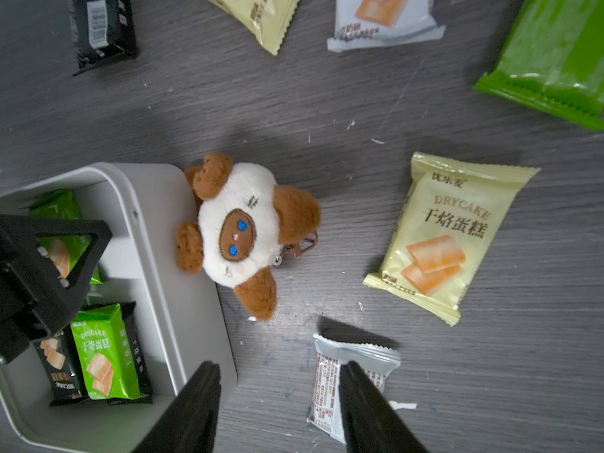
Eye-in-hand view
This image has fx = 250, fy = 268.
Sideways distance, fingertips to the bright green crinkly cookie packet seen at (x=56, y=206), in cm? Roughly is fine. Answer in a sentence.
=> Relative to the jaws, the side-to-side position of the bright green crinkly cookie packet seen at (x=56, y=206) is 18 cm left.
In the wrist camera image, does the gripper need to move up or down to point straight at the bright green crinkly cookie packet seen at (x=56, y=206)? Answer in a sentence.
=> In the camera picture, the vertical way to aim at the bright green crinkly cookie packet seen at (x=56, y=206) is up.
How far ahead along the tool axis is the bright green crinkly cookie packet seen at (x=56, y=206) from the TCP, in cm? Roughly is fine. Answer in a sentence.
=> The approach-axis offset between the TCP and the bright green crinkly cookie packet seen at (x=56, y=206) is 12 cm.
